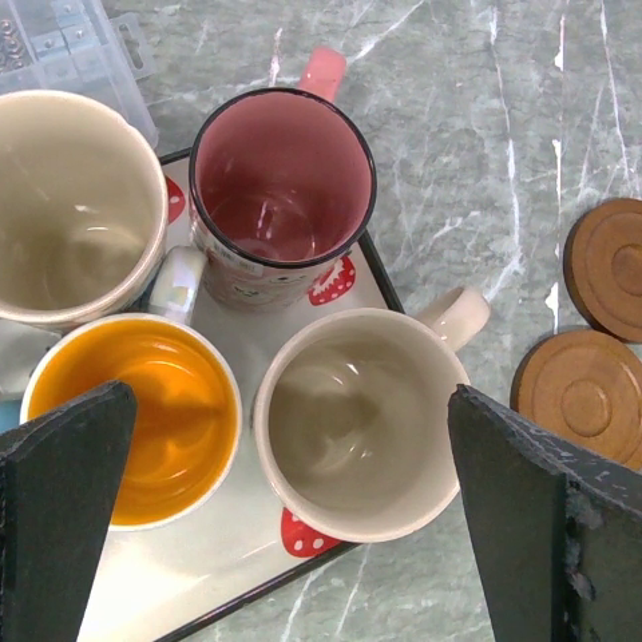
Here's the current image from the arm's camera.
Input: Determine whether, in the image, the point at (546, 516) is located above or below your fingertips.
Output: Below
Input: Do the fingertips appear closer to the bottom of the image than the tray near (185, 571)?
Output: No
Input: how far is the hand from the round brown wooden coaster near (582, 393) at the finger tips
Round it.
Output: 32cm
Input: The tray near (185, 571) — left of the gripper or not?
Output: Yes
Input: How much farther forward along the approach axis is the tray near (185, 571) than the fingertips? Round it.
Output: 2cm
